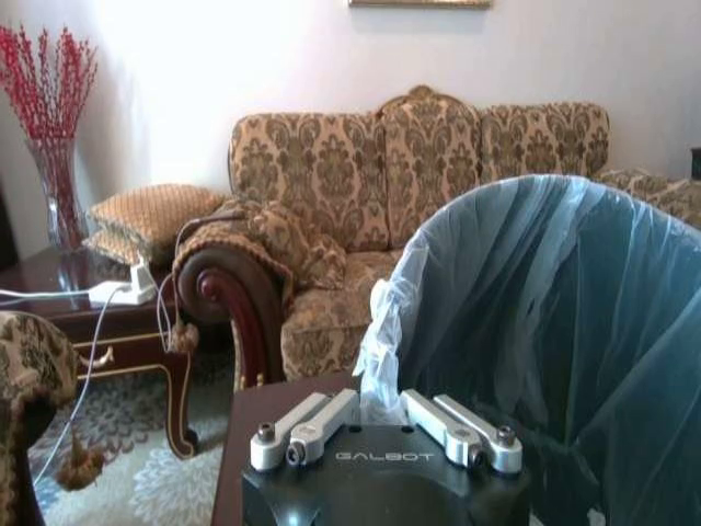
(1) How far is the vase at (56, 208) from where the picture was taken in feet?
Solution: 5.4 ft
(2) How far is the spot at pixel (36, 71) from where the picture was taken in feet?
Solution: 5.5 ft
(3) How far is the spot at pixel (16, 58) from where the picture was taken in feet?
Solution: 5.0 ft
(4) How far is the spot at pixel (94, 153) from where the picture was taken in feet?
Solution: 6.0 ft
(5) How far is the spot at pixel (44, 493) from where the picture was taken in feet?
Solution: 4.1 ft
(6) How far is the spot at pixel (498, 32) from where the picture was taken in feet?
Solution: 6.7 ft
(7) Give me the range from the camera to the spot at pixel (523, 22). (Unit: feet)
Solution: 6.8 ft
